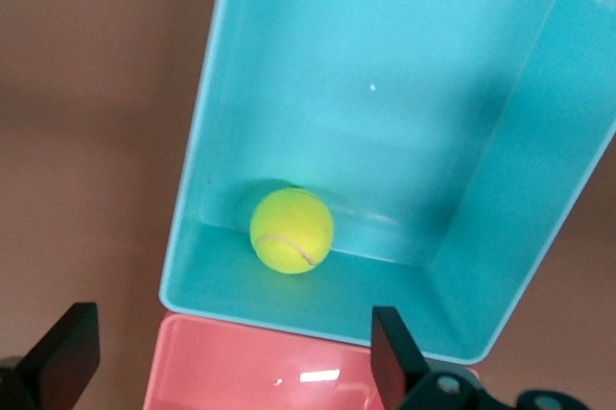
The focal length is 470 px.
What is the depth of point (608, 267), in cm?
43.1
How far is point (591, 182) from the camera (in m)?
0.396
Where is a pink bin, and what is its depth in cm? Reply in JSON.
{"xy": [267, 397], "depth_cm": 48.6}
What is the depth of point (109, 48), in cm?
34.6
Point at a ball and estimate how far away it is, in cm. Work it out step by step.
Pixel: (293, 231)
Edges: (291, 188), (291, 275)
Size in pixels = 275 - 188 = 87 px
Physical size ≈ 6.6 cm
Distance from the camera = focal length · physical size / size in pixels = 470 · 6.6 / 87 = 35.7 cm
